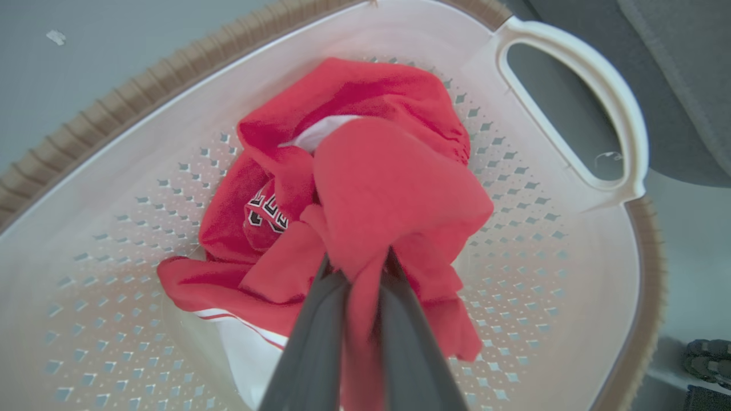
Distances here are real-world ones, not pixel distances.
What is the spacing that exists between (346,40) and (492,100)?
8.4cm

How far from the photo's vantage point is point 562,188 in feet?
0.501

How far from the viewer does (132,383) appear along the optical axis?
0.552ft

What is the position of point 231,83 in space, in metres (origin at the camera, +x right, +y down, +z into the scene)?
(-0.061, -0.053, 0.129)

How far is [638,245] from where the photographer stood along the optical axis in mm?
132

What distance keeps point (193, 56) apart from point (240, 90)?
2.8cm

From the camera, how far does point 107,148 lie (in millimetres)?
108

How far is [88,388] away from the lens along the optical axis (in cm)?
14.3

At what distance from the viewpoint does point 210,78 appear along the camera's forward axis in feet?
0.389

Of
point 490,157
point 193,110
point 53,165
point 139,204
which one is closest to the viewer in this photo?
point 53,165

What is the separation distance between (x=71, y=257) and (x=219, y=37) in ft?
0.430

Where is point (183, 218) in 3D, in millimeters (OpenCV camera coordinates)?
(-116, 14, 178)

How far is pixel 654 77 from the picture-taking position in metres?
0.222

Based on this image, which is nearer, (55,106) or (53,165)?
(53,165)

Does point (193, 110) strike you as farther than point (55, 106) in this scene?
No

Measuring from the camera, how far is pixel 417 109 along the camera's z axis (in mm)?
152

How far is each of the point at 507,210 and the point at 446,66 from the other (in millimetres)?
102
